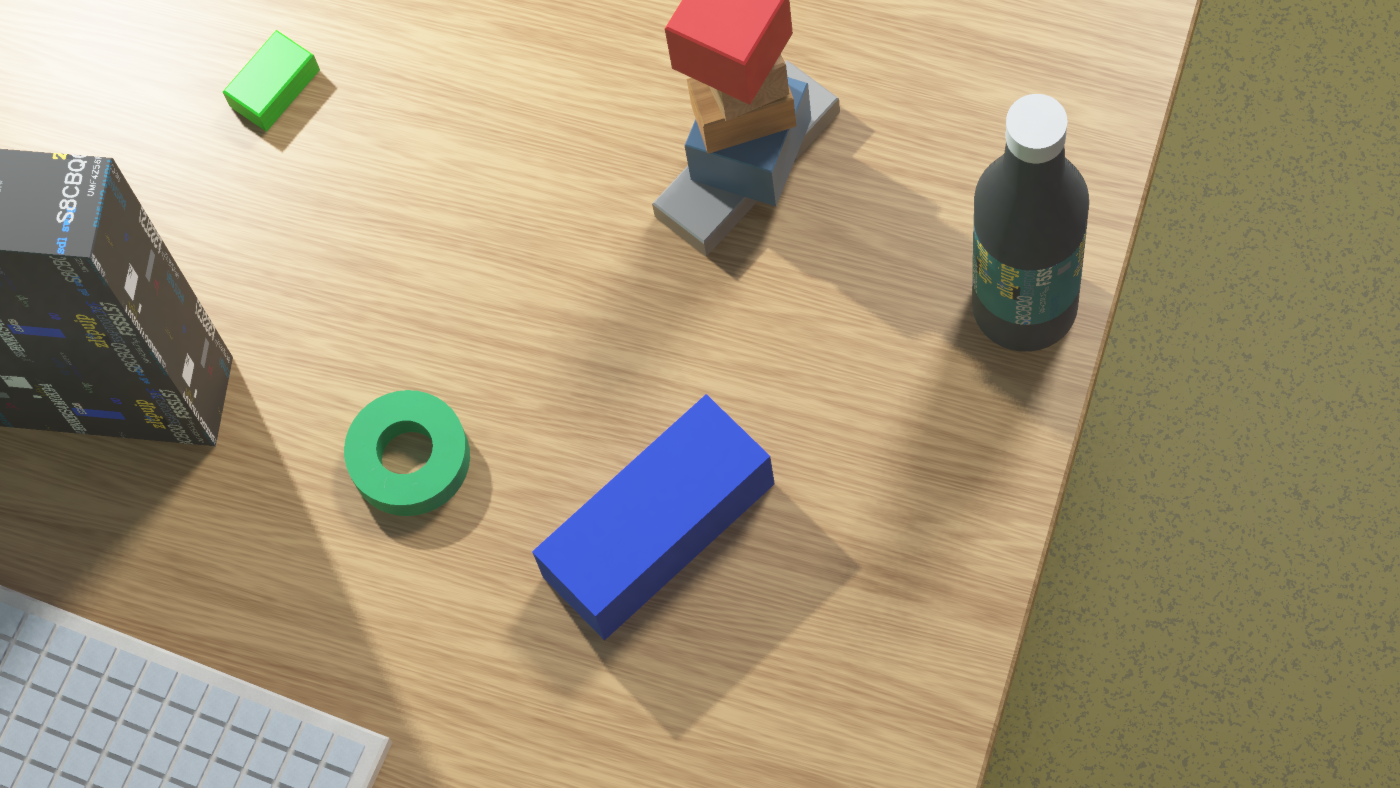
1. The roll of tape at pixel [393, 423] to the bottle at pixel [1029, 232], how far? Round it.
0.4 m
